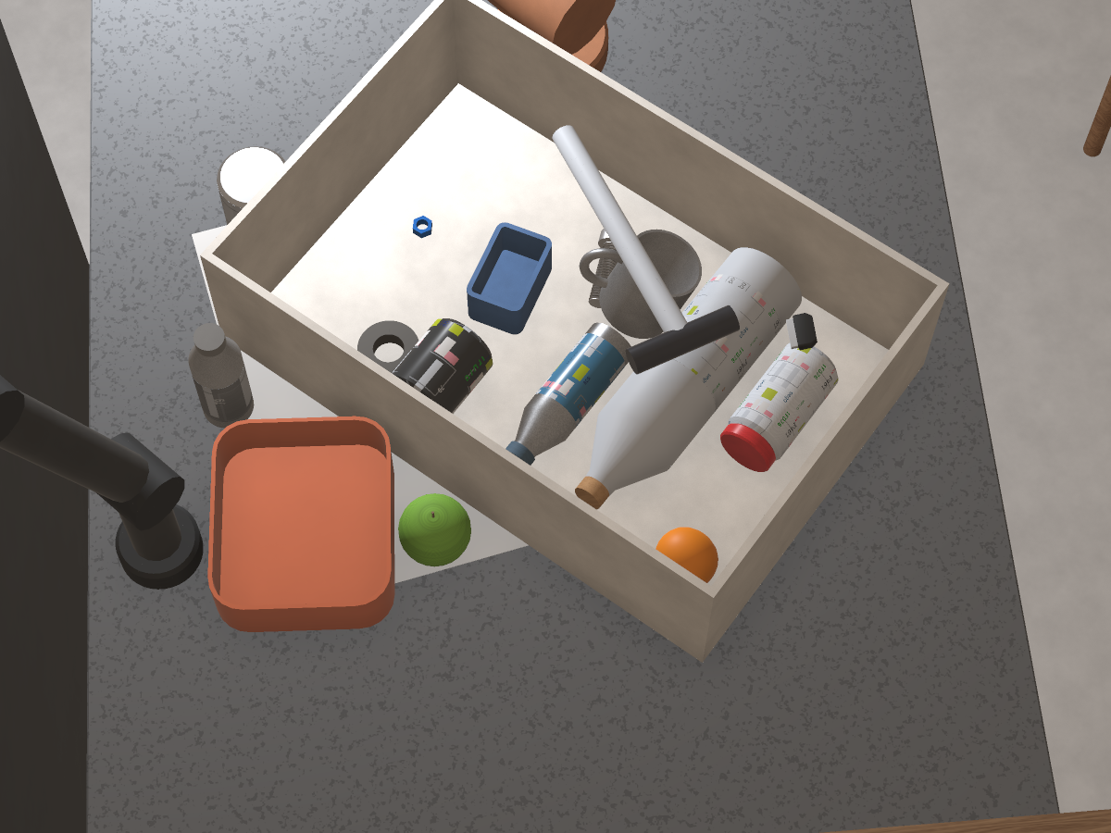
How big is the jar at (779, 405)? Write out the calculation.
True size ~ 13.8 cm
Endpoints: (737, 461), (822, 351)
Size in pixels = sqrt((822 - 737)**2 + (461 - 351)**2) = 139 px
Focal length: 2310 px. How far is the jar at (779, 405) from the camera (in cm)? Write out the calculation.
Distance = focal length * true size / size in pixels = 2310 * 13.8 / 139 = 229.3 cm
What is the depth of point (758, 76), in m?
2.523
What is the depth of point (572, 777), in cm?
217.6
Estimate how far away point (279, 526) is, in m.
2.285
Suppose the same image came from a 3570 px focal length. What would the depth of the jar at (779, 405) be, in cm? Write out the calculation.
Distance = focal length * true size / size in pixels = 3570 * 13.8 / 139 = 354.4 cm
